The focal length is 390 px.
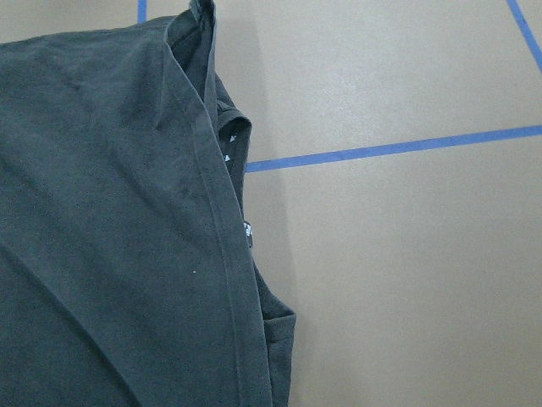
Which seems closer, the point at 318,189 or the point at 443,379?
the point at 443,379

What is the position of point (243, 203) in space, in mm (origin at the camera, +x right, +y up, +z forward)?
(-25, -1, 341)

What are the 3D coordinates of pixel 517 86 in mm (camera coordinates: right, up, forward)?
(233, 109, 370)

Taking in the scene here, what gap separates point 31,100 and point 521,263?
0.468 metres

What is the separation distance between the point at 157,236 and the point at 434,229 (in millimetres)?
227

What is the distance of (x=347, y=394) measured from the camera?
0.277 metres

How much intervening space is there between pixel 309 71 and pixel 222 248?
20.4cm

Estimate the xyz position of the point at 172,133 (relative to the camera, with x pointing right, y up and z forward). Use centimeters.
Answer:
(-9.1, 6.3, 35.9)

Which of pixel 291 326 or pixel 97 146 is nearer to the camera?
pixel 291 326

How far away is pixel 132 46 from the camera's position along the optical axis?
41.1 cm

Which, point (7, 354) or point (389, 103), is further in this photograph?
point (389, 103)

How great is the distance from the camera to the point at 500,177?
1.097 ft

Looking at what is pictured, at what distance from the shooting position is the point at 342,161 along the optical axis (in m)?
0.350

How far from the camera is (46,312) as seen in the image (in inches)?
11.83

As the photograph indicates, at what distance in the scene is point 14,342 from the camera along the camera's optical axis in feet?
0.965

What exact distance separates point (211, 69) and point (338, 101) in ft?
0.408

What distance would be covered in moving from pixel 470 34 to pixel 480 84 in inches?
2.52

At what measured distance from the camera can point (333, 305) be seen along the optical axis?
0.301m

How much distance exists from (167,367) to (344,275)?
0.486 feet

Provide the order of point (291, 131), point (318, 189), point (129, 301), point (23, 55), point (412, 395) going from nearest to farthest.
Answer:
point (412, 395), point (129, 301), point (318, 189), point (291, 131), point (23, 55)

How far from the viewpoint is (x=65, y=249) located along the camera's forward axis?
31.9 centimetres

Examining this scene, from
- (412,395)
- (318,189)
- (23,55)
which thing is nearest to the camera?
(412,395)

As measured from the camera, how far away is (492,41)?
394 millimetres
